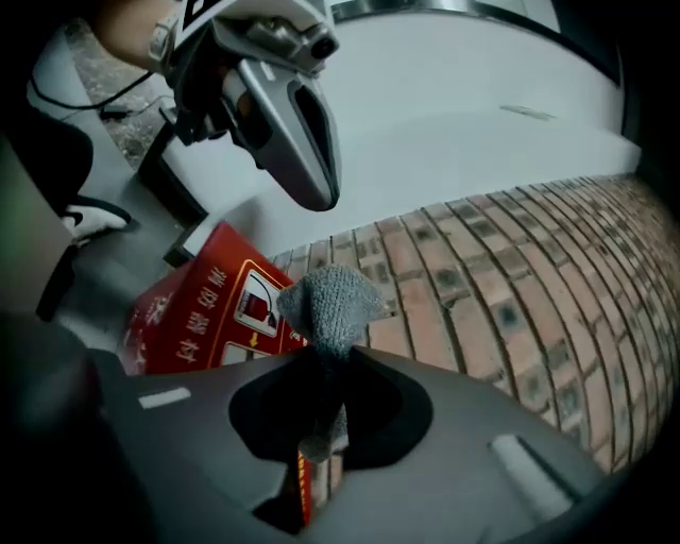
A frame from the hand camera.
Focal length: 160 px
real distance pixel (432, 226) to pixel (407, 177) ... 123 mm.
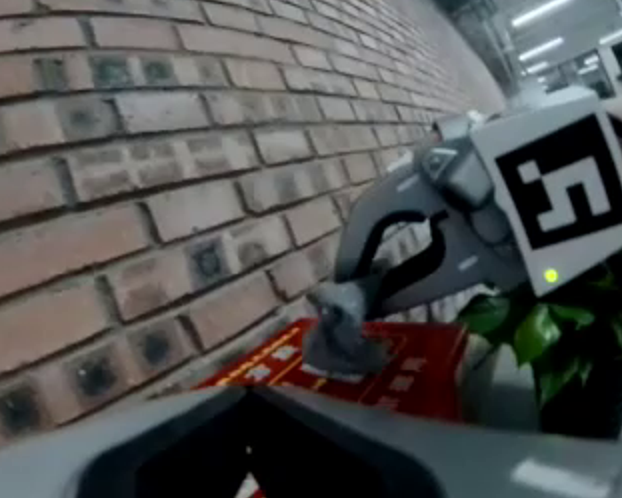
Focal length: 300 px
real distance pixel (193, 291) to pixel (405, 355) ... 204 mm.
